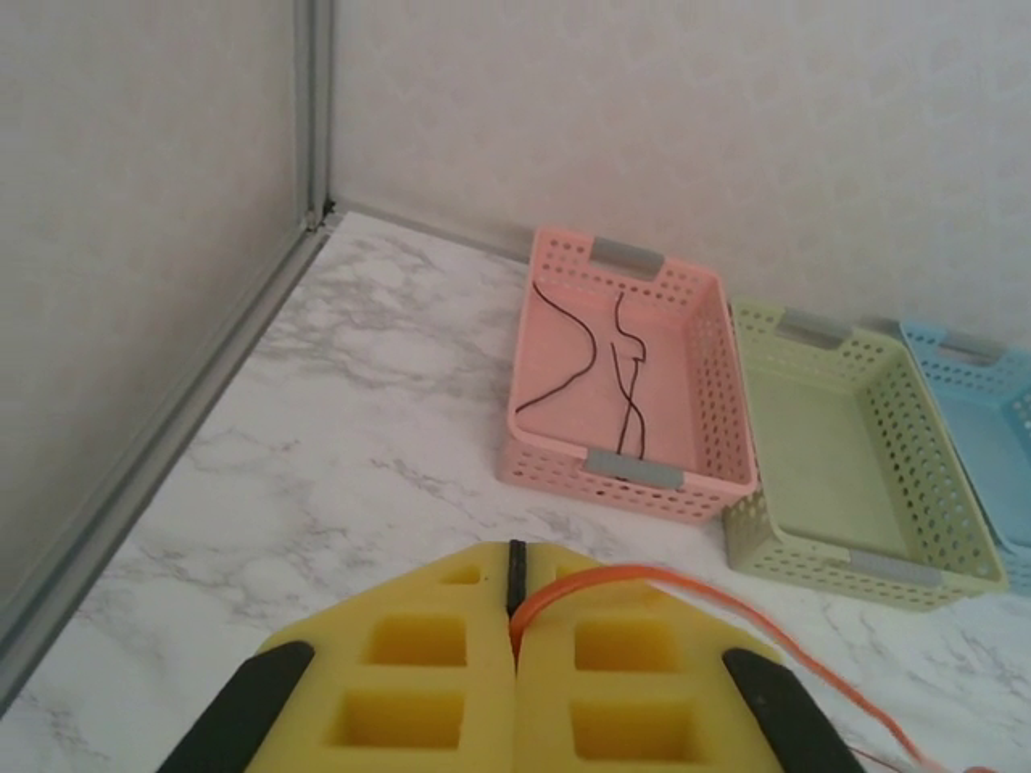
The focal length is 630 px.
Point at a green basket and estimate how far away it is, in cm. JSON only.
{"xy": [864, 511], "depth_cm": 61.9}
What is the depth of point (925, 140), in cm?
60.0
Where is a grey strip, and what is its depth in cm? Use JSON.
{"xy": [603, 462], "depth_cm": 48.6}
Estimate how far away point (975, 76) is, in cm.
55.2
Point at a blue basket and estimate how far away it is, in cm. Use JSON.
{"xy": [978, 379], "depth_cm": 75.2}
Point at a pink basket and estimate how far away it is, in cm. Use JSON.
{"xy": [582, 425], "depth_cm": 60.7}
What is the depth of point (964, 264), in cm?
68.8
